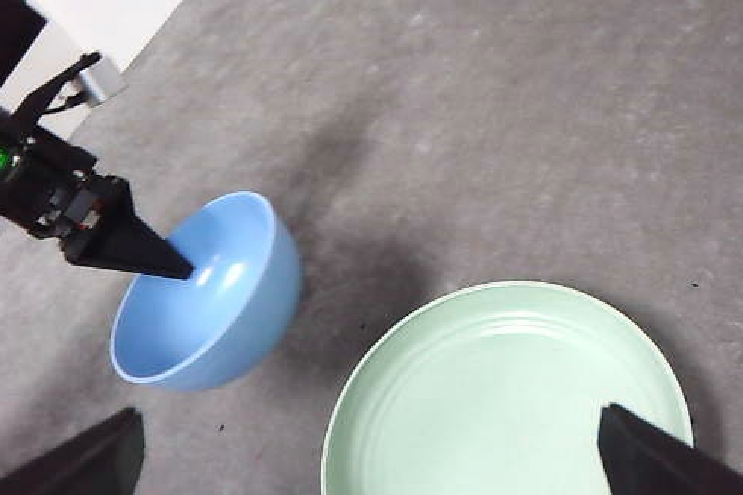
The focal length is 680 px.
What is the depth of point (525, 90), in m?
0.541
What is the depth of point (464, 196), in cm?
50.4
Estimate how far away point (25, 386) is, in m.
0.599
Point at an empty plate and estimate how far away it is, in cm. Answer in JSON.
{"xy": [502, 457], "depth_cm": 37.2}
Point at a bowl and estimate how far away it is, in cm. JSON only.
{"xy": [210, 289], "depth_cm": 48.8}
